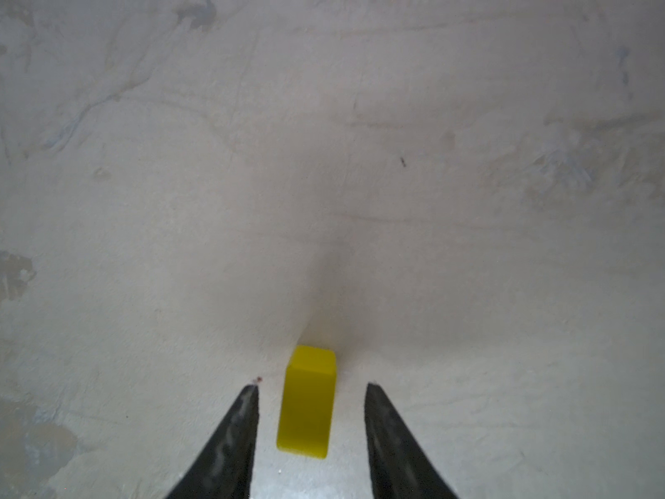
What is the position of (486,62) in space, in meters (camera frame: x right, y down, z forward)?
(0.076, -0.086, 0.144)

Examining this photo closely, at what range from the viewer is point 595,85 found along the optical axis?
14.4 centimetres

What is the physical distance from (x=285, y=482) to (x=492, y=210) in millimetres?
153

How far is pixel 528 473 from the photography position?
13.2cm

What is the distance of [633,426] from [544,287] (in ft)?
0.21

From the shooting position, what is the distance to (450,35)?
0.474 ft

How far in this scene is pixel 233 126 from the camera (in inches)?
5.50

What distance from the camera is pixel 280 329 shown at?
0.13 metres

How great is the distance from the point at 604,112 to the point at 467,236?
8.6cm

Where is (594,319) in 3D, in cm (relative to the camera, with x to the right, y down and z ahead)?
(11.8, 3.0, 13.6)

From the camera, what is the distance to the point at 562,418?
133 mm

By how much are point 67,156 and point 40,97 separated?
3.6 centimetres

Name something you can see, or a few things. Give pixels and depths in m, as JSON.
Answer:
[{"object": "yellow block", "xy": [307, 406], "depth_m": 0.103}]

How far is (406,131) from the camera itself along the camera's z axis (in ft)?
0.46

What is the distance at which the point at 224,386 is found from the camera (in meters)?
0.13
